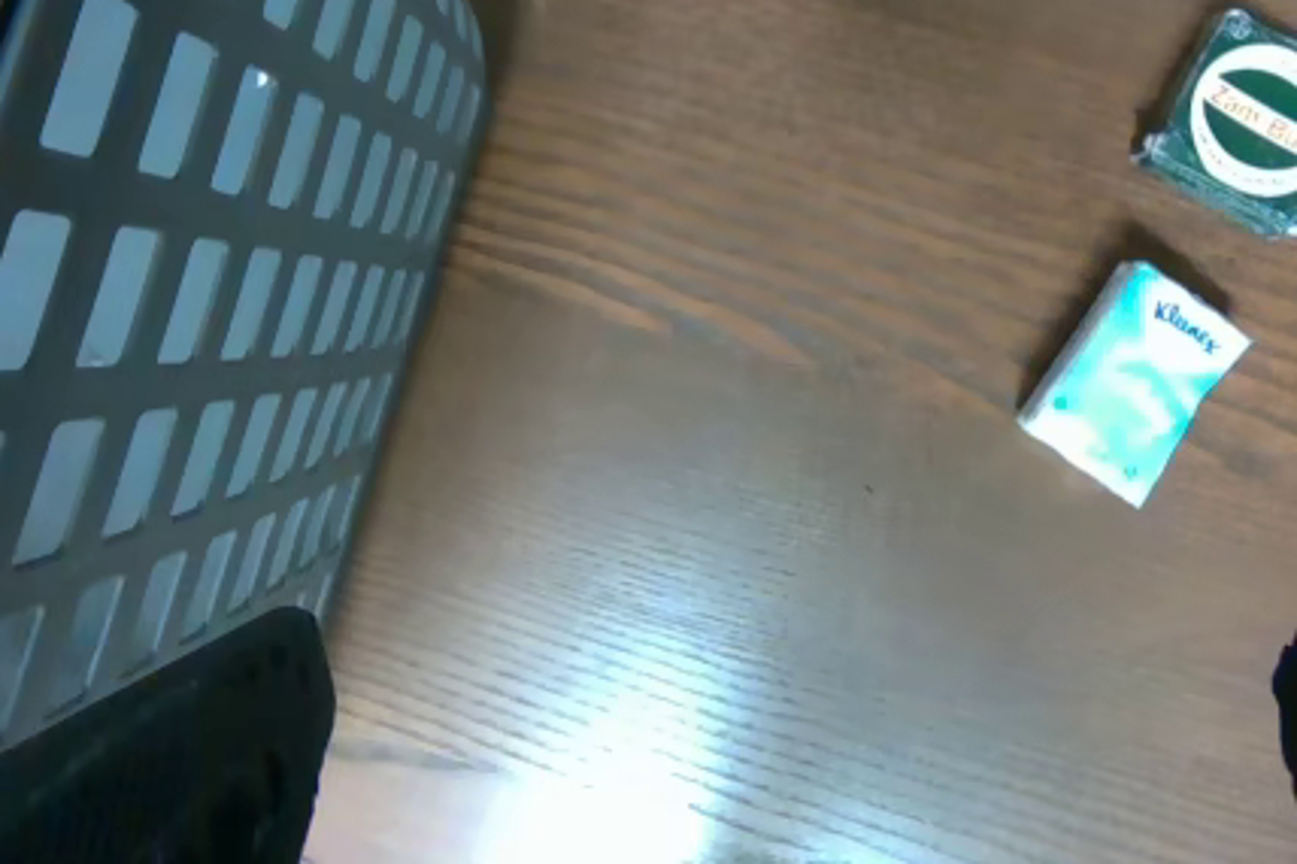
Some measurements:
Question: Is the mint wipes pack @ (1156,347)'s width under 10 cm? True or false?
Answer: True.

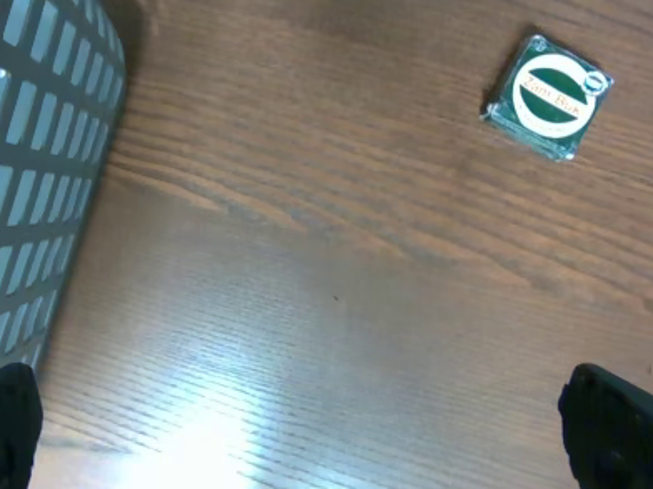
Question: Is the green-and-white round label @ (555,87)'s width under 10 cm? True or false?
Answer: True.

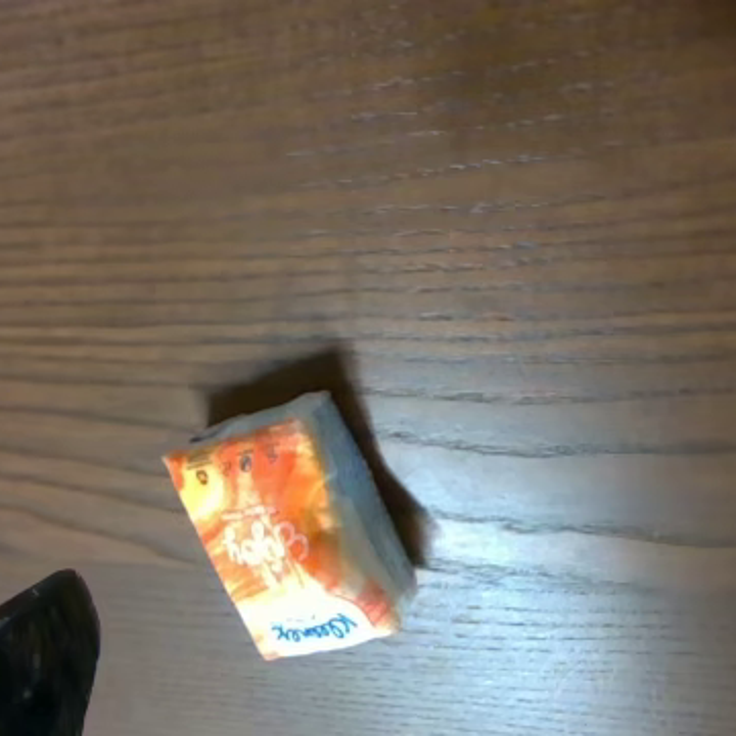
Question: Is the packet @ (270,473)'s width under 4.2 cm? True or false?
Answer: False.

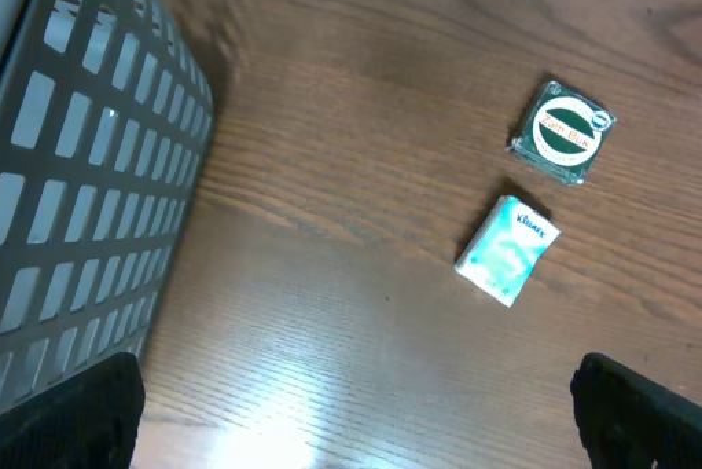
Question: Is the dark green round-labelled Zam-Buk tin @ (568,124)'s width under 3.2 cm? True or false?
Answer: False.

